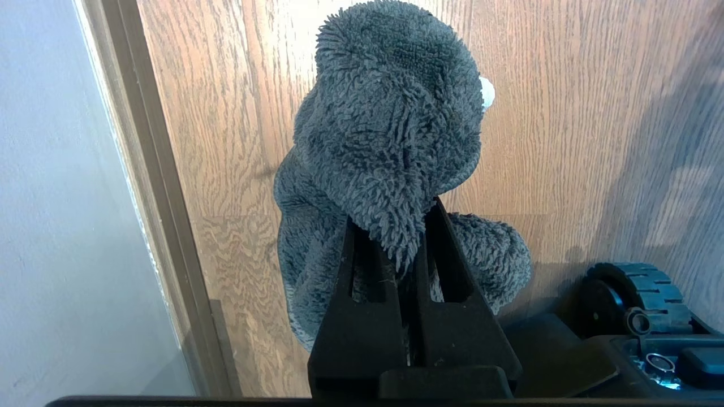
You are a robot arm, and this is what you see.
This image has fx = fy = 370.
1. Estimate depth: point (265, 29). Give it in inches. Tell me briefly.
Point (265, 29) sits 16.9in from the camera.
2. Estimate depth: point (563, 207). Give it in inches. Tell me briefly.
Point (563, 207) sits 20.5in from the camera.
3. Estimate depth: point (228, 318). Give it in inches. Tell me briefly.
Point (228, 318) sits 24.8in from the camera.
4. Estimate depth: point (567, 274). Give it in inches. Tell me briefly.
Point (567, 274) sits 22.4in from the camera.
5. Estimate depth: point (30, 113). Give it in inches. Tell me briefly.
Point (30, 113) sits 12.5in from the camera.
